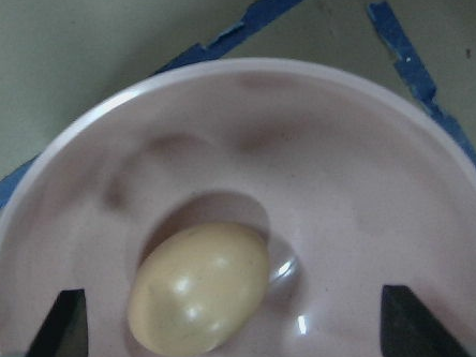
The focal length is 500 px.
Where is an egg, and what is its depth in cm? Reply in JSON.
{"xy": [199, 287], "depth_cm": 17.7}
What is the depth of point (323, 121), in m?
0.171
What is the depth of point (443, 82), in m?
0.197
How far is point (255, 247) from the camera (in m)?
0.185
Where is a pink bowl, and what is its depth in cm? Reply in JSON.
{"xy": [363, 197], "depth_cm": 18.3}
